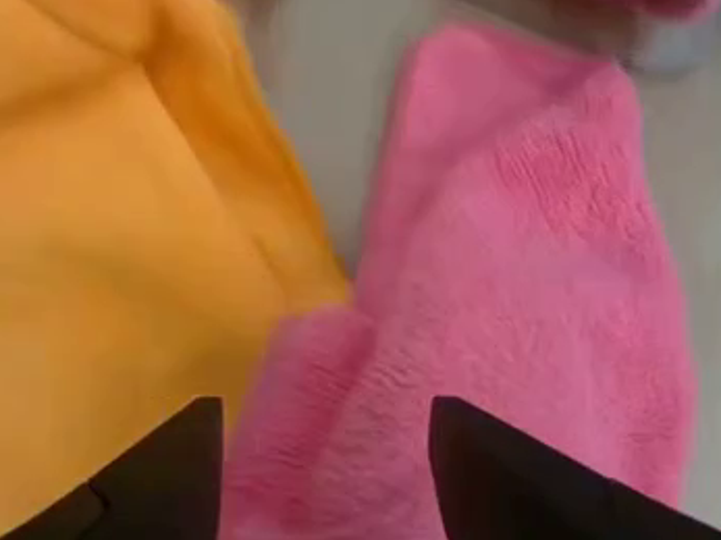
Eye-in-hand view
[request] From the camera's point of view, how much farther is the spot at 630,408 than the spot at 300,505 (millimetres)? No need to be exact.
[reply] Close to 52 mm.
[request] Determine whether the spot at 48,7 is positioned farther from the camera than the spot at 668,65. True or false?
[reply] False
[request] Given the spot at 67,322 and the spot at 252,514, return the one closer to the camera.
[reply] I'd say the spot at 252,514.
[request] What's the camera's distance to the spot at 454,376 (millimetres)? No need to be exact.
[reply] Looks like 152 mm.
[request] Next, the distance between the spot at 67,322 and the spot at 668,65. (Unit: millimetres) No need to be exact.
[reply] It comes to 230 mm.
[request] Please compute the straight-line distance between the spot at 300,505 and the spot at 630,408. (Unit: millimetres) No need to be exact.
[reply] Approximately 99 mm.
